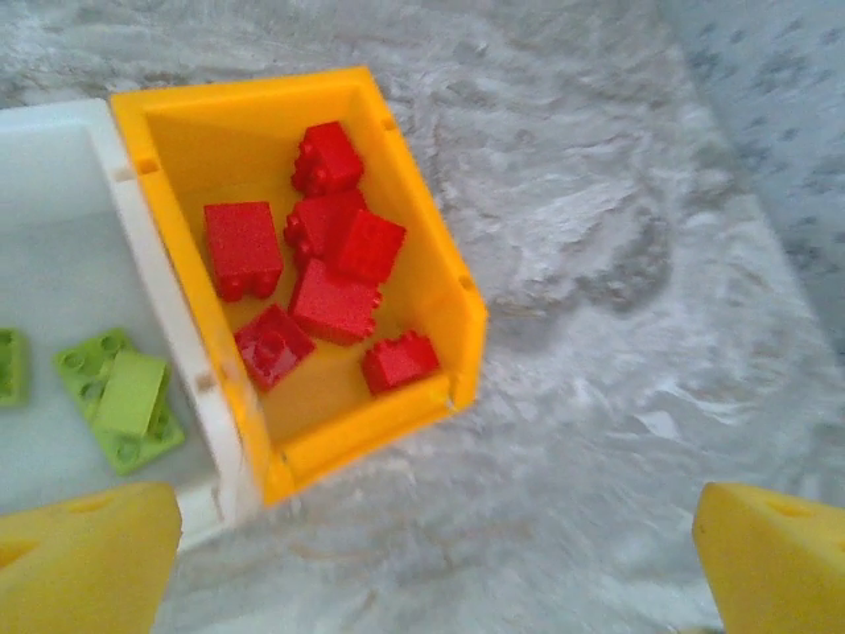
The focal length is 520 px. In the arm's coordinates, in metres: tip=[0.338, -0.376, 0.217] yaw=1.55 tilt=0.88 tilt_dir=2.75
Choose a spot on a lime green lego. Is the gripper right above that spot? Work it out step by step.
Lime green lego: at (13, 342)
Where the gripper would land: (286, 509)
Gap right in the image ~ -0.123 m
Gap up in the image ~ 0.066 m
Image right, in the arm's axes = (cos(yaw), sin(yaw)) = (cos(1.55), sin(1.55)) = (0.021, 1.000)
Image up, in the arm's axes = (-sin(yaw), cos(yaw)) = (-1.000, 0.021)
Move = gap right * image right + gap up * image up = -0.123 * (0.021, 1.000) + 0.066 * (-1.000, 0.021) = (-0.069, -0.122) m
Goal = tip + move = (0.338, -0.376) + (-0.069, -0.122) = (0.269, -0.498) m
Length of the move = sqrt((-0.069)**2 + (-0.122)**2) = 0.140 m
Lined up (within 0.02 m)? 0.140 >= 0.02, so no
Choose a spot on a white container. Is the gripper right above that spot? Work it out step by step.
White container: at (86, 271)
Where the gripper would land: (286, 509)
Gap right in the image ~ -0.108 m
Gap up in the image ~ 0.111 m
Image right, in the arm's axes = (cos(yaw), sin(yaw)) = (cos(1.55), sin(1.55)) = (0.021, 1.000)
Image up, in the arm's axes = (-sin(yaw), cos(yaw)) = (-1.000, 0.021)
Move = gap right * image right + gap up * image up = -0.108 * (0.021, 1.000) + 0.111 * (-1.000, 0.021) = (-0.113, -0.106) m
Goal = tip + move = (0.338, -0.376) + (-0.113, -0.106) = (0.225, -0.482) m
Length of the move = sqrt((-0.113)**2 + (-0.106)**2) = 0.155 m
Lined up (within 0.02 m)? 0.155 >= 0.02, so no
